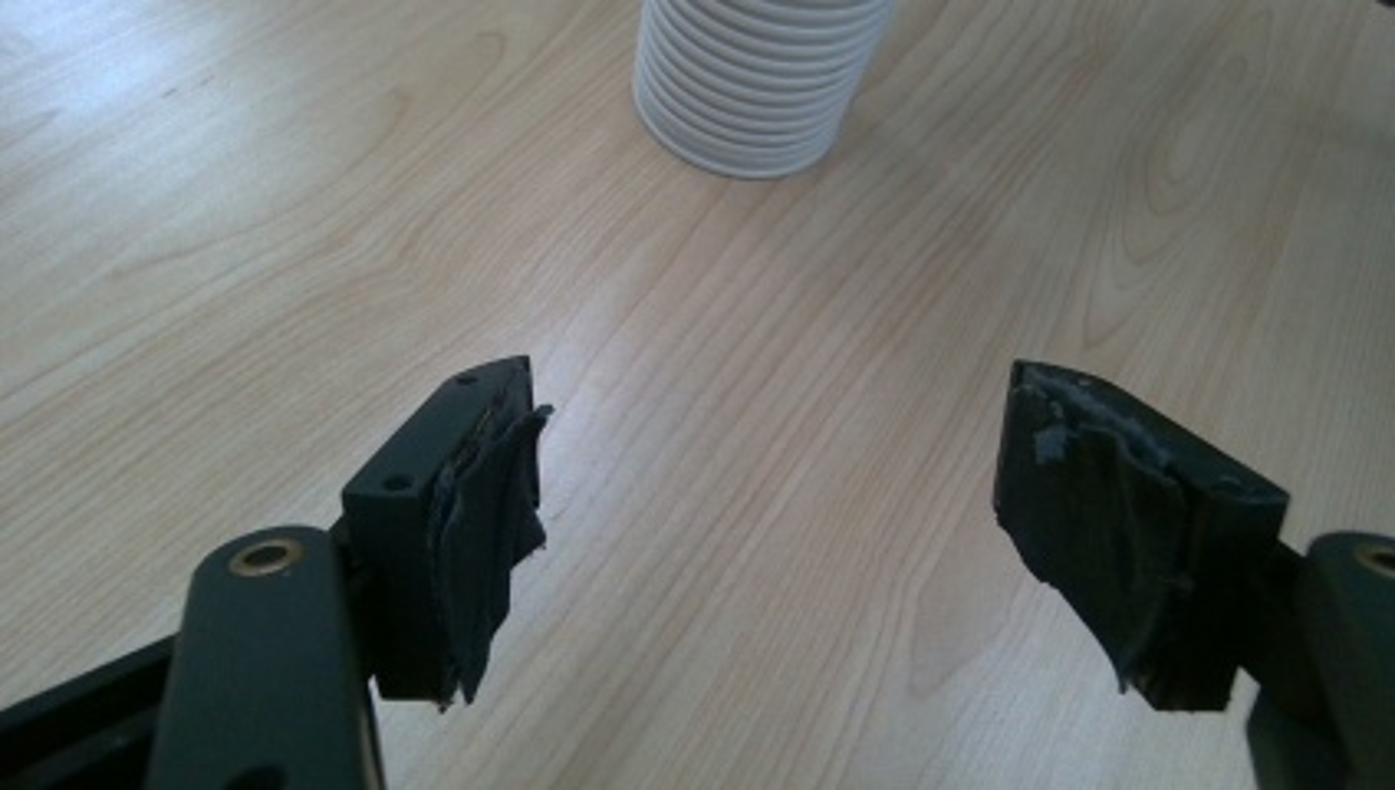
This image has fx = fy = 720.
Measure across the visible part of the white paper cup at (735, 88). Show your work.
Real size ≈ 7.0 cm
Edges: (636, 88), (857, 88)
Size in the image = 857 - 636 = 221 px
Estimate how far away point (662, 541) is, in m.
0.18
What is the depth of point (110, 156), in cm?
20.0
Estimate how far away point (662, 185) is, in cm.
22.8
